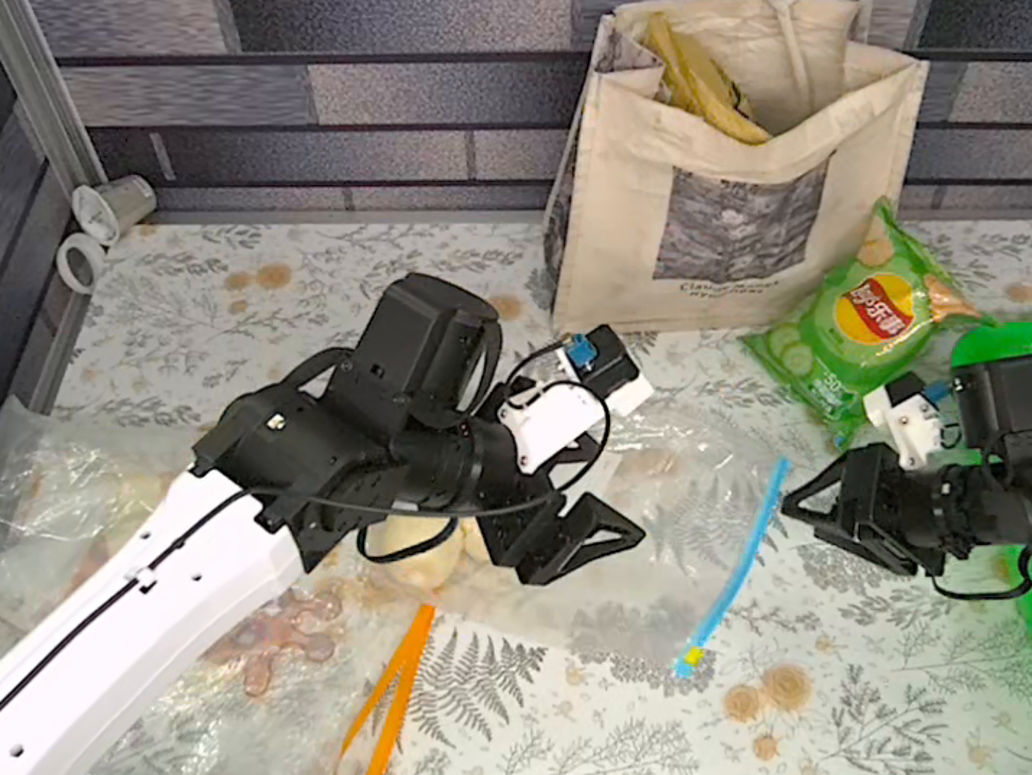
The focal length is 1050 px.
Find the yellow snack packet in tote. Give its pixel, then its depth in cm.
(697, 81), 96.7 cm
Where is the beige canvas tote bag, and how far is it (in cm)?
(662, 224), 101.0 cm
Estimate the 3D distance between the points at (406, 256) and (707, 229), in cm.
37.8
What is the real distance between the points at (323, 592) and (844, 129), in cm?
62.0
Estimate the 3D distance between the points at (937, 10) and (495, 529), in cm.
76.0
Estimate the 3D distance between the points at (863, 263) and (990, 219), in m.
0.315
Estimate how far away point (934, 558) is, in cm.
78.5
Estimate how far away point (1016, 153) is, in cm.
121.5
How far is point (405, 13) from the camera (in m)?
1.071
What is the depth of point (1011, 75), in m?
1.130
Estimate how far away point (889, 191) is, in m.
1.038
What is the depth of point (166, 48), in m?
1.093
